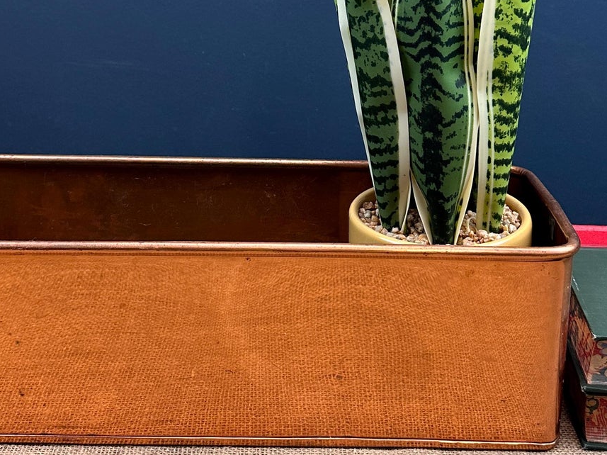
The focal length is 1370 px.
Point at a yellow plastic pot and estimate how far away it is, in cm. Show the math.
Pixel: (384, 240)
Edge pixels: (348, 226), (532, 230)
Span in the image = sqrt((532 - 348)^2 + (230 - 226)^2) = 184 px
Real span: about 10.3 cm
Distance = focal length * real span / span in the image = 1370 * 10.3 / 184 = 76.7 cm
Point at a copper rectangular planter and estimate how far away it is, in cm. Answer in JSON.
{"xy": [206, 309], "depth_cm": 71.3}
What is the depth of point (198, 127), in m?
1.014
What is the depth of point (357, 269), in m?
0.705
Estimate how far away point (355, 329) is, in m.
0.712
